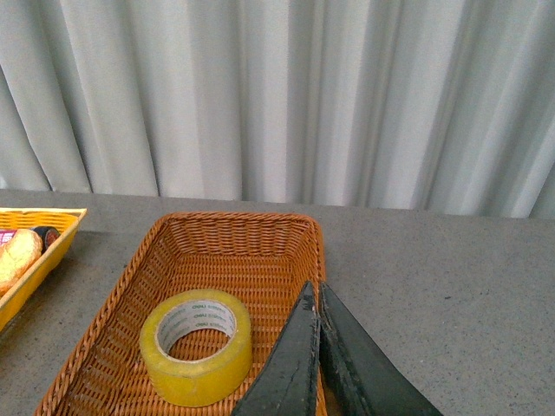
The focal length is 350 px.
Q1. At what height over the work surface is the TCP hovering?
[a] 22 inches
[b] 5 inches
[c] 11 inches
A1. c

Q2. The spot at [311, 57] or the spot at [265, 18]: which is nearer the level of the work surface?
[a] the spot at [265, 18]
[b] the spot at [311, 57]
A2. b

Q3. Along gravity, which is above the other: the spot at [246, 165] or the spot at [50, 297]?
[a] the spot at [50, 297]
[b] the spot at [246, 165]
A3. b

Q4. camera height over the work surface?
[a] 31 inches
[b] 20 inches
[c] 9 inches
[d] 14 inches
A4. d

